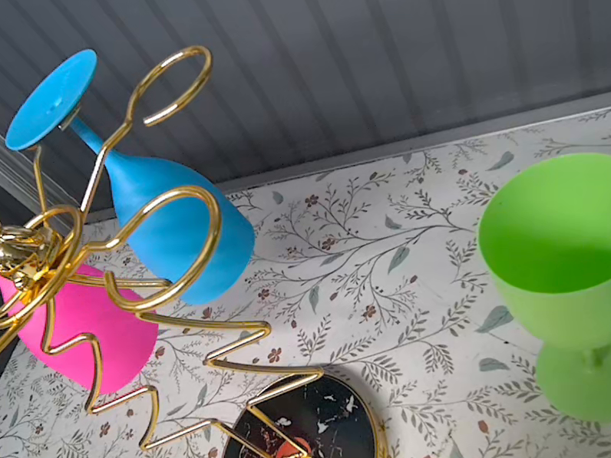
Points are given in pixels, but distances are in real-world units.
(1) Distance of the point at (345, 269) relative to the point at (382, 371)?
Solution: About 4.9 inches.
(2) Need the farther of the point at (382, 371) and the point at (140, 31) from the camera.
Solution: The point at (140, 31).
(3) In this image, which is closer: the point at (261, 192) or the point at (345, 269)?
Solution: The point at (345, 269) is nearer.
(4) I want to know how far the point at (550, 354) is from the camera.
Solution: It's 15.3 inches away.
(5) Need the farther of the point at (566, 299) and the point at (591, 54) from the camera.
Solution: My answer is the point at (591, 54).
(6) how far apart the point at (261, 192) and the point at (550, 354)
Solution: They're about 16.5 inches apart.
